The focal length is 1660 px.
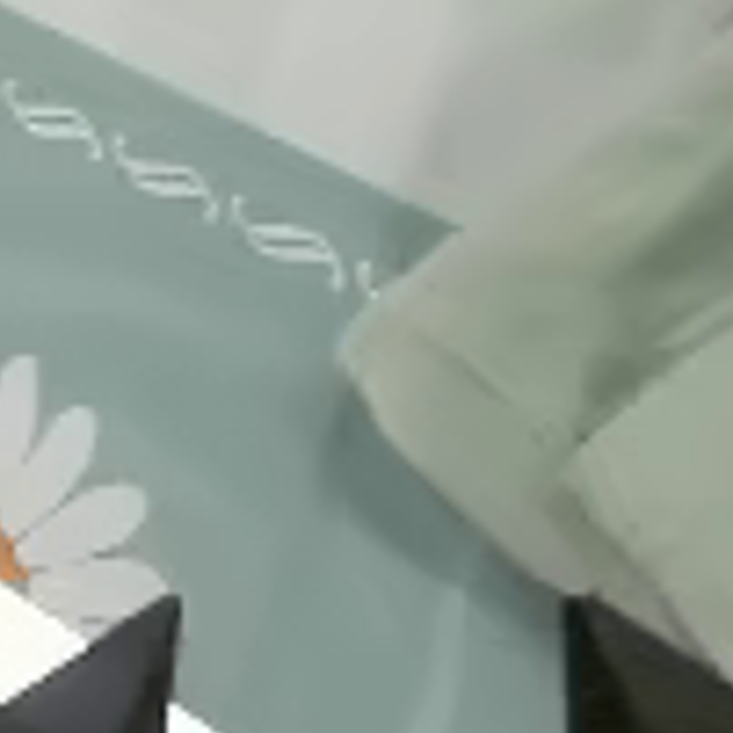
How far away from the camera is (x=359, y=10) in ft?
1.05

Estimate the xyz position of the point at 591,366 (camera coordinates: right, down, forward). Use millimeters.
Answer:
(41, 0, 303)

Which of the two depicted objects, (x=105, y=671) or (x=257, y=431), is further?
(x=257, y=431)

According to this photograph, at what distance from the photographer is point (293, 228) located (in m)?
0.34

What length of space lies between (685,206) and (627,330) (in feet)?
0.08

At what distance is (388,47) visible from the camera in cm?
31.6

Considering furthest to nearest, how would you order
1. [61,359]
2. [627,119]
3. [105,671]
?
[61,359]
[627,119]
[105,671]

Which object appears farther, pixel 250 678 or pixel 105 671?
pixel 250 678

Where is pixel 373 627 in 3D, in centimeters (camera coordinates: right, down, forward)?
(0.1, 5.1, 32.9)

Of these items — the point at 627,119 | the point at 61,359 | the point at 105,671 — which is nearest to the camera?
the point at 105,671

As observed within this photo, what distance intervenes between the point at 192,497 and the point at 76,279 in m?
0.06

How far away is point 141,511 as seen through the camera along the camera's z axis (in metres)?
0.36

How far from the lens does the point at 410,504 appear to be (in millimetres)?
324

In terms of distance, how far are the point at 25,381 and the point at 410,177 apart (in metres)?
0.11

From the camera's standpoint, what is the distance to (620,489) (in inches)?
11.77

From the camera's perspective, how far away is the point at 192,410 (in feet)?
1.15

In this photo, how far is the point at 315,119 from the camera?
328 millimetres

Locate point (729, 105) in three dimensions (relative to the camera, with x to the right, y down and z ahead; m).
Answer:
(0.061, -0.044, 0.280)

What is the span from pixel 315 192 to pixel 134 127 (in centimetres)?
4.9

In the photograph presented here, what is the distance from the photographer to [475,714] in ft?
1.04

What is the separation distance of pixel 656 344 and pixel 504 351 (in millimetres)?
29

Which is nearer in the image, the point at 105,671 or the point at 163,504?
the point at 105,671

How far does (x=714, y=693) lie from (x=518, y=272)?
148 mm
